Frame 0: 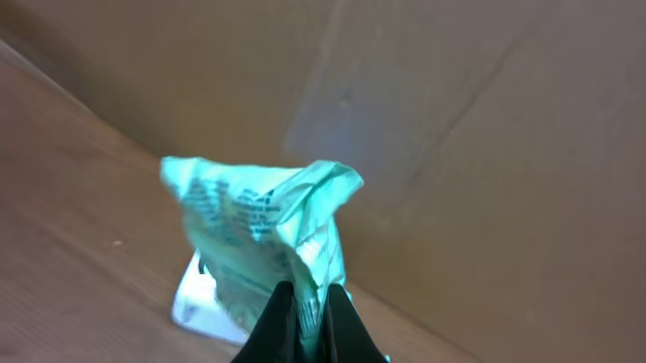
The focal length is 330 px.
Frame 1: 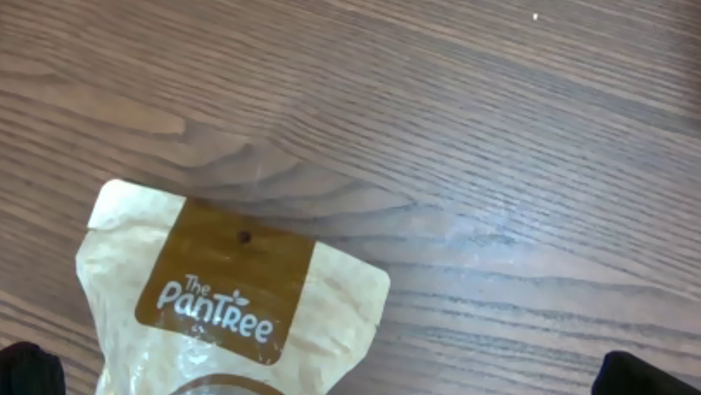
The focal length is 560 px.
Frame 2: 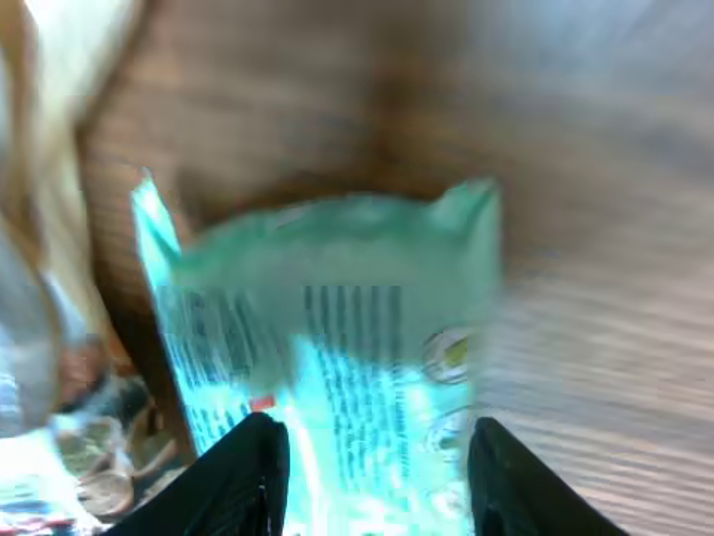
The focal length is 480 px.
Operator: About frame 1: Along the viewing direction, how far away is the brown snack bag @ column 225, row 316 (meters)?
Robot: 0.250 m
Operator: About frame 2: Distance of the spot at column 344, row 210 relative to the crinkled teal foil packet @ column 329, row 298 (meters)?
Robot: 0.019 m
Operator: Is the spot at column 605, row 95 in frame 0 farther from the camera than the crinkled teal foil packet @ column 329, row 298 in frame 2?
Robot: Yes
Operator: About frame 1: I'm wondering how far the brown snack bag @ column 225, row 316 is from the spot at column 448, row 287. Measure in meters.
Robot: 0.117 m
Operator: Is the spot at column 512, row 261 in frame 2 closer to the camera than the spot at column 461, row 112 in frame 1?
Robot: Yes
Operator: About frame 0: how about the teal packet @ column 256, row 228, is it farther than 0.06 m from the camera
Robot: Yes
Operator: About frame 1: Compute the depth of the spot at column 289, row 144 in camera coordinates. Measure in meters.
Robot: 0.304 m
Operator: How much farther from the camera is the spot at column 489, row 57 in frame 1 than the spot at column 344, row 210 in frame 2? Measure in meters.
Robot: 0.207 m
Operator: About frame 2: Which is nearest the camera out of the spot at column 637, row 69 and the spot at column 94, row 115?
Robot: The spot at column 637, row 69
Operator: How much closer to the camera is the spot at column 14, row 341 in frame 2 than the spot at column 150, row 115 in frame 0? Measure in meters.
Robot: 0.359 m
